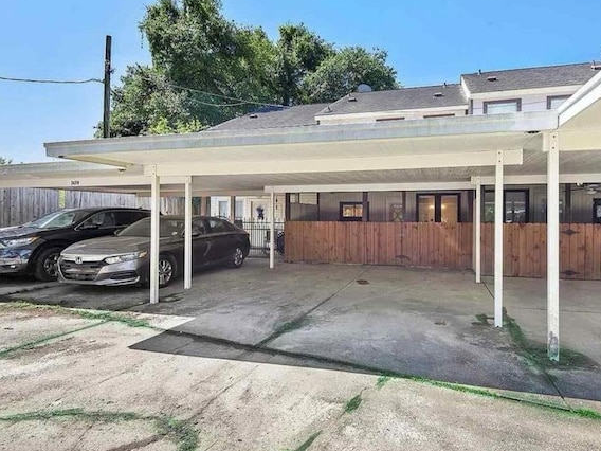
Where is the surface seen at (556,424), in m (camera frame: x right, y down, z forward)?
(1.74, 1.35, 2.71)

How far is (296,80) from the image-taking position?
3110cm

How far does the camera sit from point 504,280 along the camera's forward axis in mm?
9070

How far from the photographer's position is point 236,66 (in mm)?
24910

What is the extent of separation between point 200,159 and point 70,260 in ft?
10.7

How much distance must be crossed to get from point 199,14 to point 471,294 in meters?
23.1

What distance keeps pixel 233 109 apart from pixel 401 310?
21.8 metres

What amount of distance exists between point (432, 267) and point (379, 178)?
3.62 meters

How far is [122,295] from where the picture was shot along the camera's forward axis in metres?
7.04

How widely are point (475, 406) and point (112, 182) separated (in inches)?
319

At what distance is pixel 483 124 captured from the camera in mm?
3744

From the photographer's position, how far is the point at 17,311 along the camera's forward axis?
19.4 ft

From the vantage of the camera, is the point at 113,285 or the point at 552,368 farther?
the point at 113,285

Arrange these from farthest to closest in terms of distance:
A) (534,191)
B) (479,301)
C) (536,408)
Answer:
1. (534,191)
2. (479,301)
3. (536,408)

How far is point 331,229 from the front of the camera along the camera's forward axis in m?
11.9

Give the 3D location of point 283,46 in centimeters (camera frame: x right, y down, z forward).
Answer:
(-138, -1421, 3133)

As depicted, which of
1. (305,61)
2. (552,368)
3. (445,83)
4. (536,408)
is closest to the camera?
(536,408)

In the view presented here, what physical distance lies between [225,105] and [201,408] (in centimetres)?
2339

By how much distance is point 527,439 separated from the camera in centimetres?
251

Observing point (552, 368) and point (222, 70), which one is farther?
point (222, 70)

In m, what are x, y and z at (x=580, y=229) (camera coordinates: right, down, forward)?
(6.59, 0.09, 9.31)

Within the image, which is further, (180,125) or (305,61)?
(305,61)

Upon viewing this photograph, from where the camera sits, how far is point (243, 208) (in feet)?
76.6
